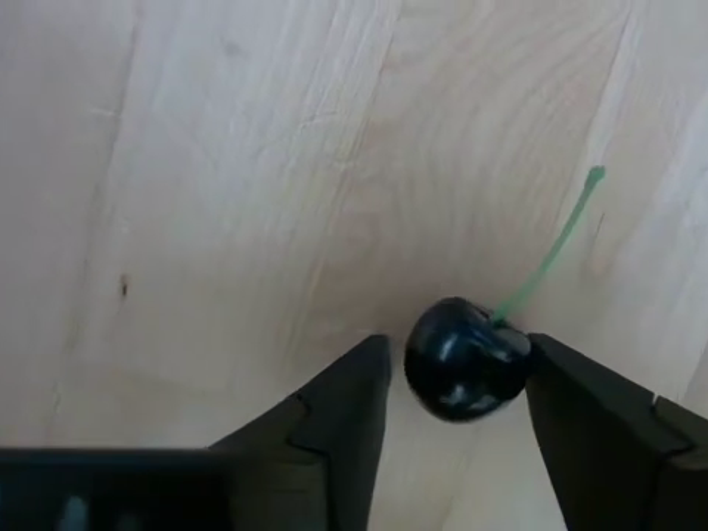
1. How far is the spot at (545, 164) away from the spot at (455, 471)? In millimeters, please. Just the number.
89
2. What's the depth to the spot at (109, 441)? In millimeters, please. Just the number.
128
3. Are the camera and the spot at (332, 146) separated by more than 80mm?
yes
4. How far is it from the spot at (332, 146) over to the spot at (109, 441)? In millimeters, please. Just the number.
95
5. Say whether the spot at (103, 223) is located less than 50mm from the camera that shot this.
no
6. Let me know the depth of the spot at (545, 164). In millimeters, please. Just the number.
122
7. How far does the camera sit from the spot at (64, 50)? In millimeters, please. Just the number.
115
